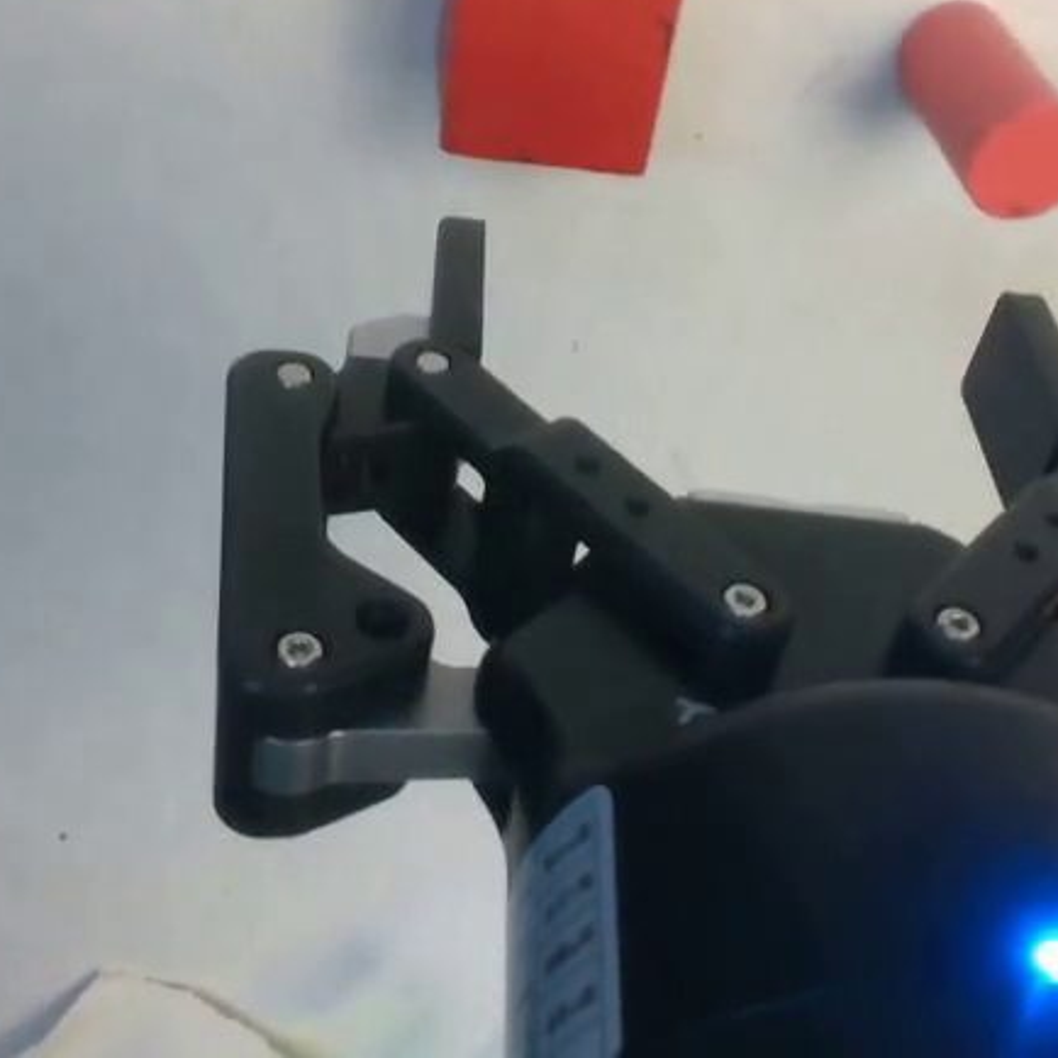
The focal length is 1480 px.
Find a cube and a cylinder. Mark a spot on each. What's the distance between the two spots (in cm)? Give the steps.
Cube: at (557, 23), depth ≈ 32.1 cm
Cylinder: at (990, 106), depth ≈ 34.2 cm
Offset across the image ≈ 10.0 cm
Depth offset = 34.2 - 32.1 = 2.1 cm
Straight-line distance = √(offset across the image² + depth offset²) = √(10.0² + 2.1²) = 10.2 cm
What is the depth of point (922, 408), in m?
0.46
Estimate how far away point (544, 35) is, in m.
0.32
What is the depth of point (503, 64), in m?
0.33
